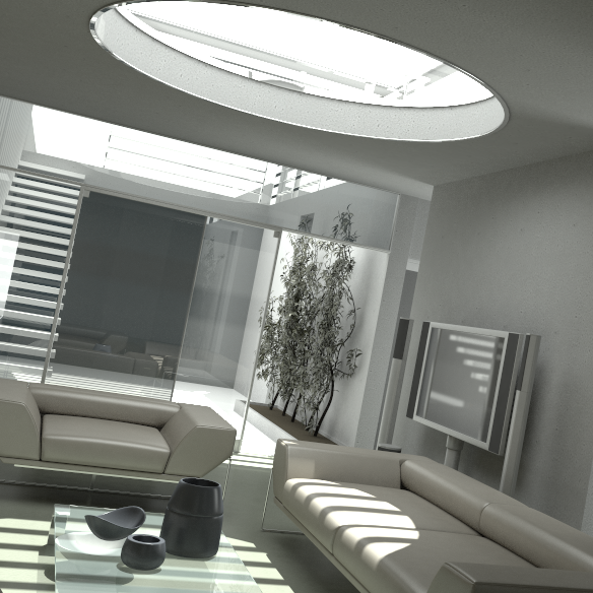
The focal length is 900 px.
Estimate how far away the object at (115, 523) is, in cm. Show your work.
Opposite edges: (89, 529), (145, 516)
Physical size ≈ 25.6 cm
Size in the image = √((145 − 89)² + (529 − 516)²) = 57 px
Distance = focal length × physical size ÷ size in the image = 900 × 25.6 ÷ 57 = 404.2 cm
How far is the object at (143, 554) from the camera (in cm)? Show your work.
Opposite edges: (121, 552), (166, 552)
Physical size ≈ 18.5 cm
Size in the image = 166 − 121 = 45 px
Distance = focal length × physical size ÷ size in the image = 900 × 18.5 ÷ 45 = 370.0 cm
